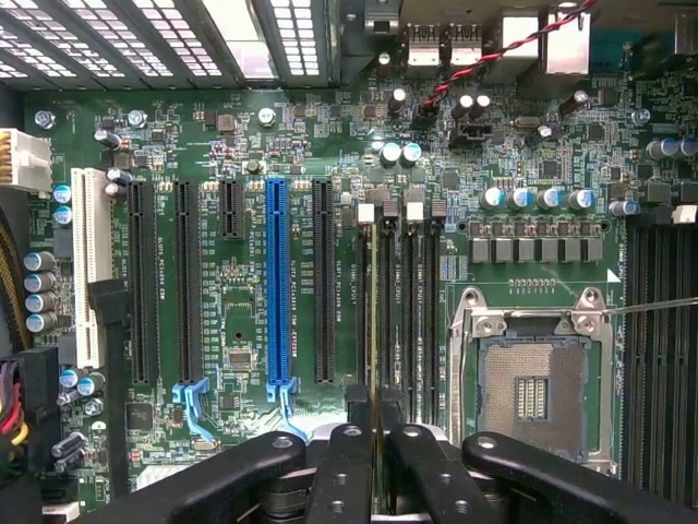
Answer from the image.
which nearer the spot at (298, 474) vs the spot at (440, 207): The spot at (298, 474)
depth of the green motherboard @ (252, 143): 19.4cm
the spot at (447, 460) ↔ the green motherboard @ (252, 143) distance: 15.5cm
